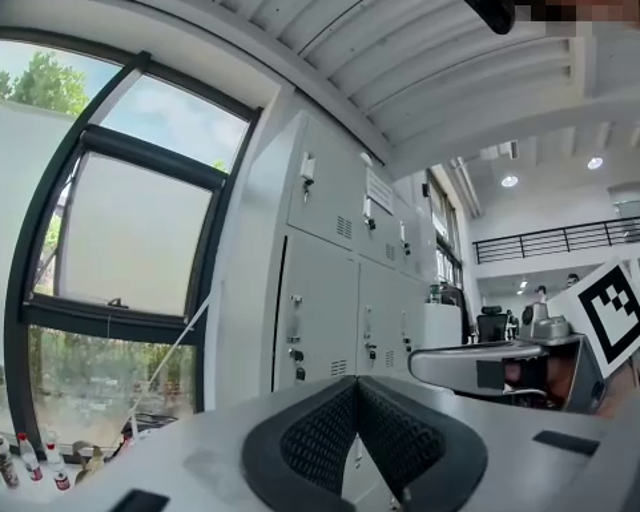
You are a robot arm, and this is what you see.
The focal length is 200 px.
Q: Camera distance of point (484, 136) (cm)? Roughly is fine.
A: around 124 cm
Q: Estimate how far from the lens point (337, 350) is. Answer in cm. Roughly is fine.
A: around 52 cm
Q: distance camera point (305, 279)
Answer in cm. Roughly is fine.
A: around 50 cm
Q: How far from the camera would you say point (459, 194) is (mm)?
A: around 5057 mm
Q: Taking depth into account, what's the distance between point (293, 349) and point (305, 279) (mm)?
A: around 169 mm
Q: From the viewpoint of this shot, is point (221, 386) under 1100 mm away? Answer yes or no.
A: yes
